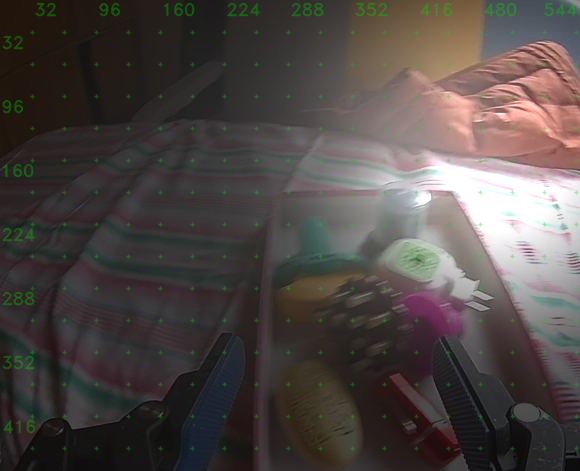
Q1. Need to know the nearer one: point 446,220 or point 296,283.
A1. point 296,283

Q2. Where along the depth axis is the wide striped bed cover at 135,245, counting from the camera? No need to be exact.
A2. 0.36 meters

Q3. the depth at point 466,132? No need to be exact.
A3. 0.45 meters

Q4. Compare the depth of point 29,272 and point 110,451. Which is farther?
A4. point 29,272

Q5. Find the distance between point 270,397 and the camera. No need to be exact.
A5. 0.22 meters

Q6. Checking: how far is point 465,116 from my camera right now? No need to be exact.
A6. 0.46 meters

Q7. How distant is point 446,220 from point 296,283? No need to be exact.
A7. 0.19 meters

